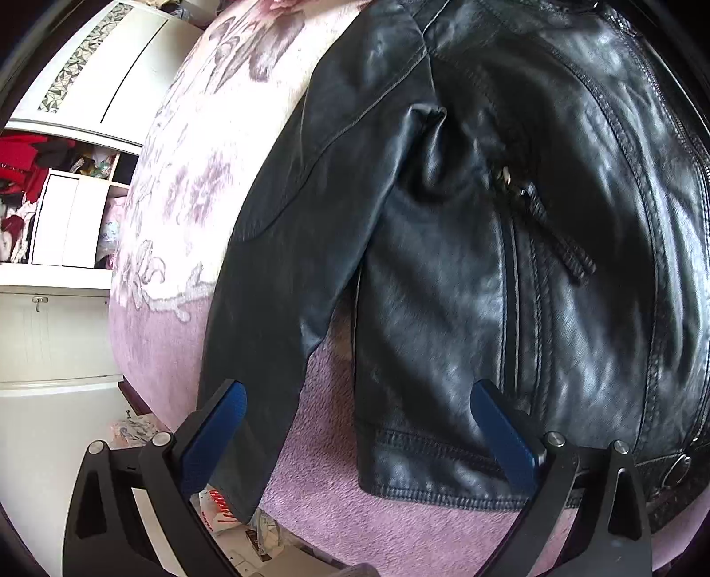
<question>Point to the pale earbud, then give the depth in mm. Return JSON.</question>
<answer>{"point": null, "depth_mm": null}</answer>
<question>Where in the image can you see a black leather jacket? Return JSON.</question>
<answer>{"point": [466, 222]}</answer>
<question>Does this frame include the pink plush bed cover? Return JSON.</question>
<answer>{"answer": true}</answer>
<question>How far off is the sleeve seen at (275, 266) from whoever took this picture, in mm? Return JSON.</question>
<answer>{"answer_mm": 194}</answer>
